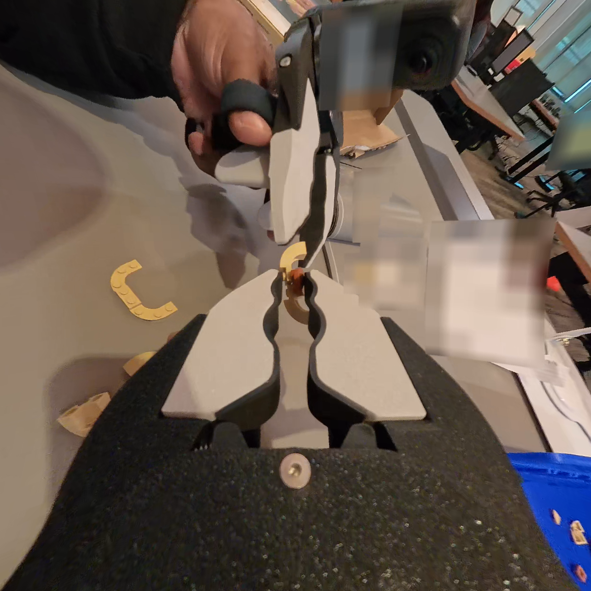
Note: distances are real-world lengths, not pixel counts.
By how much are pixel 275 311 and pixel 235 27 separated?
0.180m

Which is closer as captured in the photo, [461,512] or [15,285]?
[461,512]

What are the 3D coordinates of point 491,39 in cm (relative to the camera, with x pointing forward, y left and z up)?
(313.0, -238.8, 312.2)

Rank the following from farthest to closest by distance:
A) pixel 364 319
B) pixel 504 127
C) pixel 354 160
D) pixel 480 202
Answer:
pixel 504 127, pixel 480 202, pixel 354 160, pixel 364 319

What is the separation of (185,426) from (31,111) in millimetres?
293

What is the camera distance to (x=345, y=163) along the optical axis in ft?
1.263

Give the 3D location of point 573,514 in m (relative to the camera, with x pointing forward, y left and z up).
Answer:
(0.261, -0.274, -0.216)

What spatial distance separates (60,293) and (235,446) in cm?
17.2

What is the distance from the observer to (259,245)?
246mm

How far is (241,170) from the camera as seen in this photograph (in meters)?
0.148

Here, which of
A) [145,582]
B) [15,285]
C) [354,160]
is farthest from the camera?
[354,160]

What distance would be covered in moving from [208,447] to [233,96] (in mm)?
159

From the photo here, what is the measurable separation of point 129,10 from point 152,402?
0.833 feet

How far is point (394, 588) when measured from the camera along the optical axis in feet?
0.125

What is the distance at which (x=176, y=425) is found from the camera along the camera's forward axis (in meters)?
0.061

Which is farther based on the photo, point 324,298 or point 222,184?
point 222,184

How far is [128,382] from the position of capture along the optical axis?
7.0 centimetres

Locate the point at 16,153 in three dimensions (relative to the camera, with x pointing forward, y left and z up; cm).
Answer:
(18.5, 20.1, 10.3)

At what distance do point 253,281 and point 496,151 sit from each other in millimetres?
5526

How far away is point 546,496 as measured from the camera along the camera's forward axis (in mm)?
256

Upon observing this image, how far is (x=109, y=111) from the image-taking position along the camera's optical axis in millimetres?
237

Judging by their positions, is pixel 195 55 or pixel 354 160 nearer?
pixel 195 55

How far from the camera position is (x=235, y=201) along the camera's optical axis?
0.843 feet
